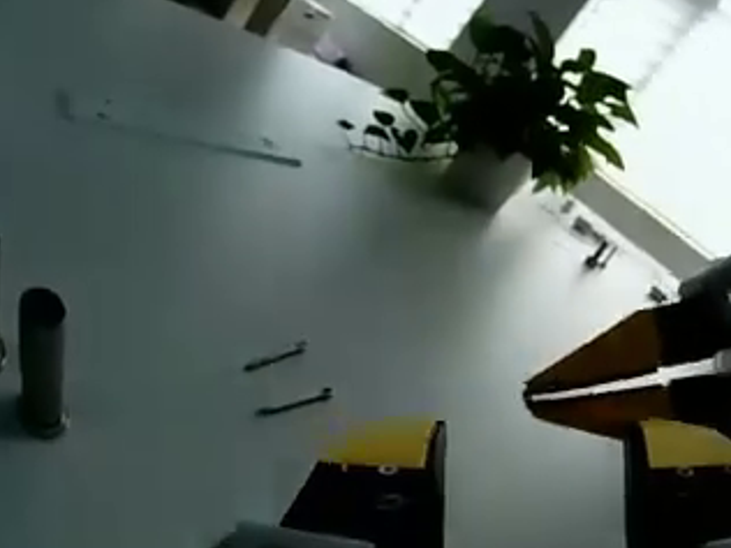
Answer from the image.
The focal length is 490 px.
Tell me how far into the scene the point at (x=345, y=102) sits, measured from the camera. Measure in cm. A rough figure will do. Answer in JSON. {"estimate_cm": 99}
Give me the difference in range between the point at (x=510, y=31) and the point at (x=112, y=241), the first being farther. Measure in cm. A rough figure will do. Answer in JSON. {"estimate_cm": 47}
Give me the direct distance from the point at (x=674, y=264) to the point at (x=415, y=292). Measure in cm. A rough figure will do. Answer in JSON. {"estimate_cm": 214}
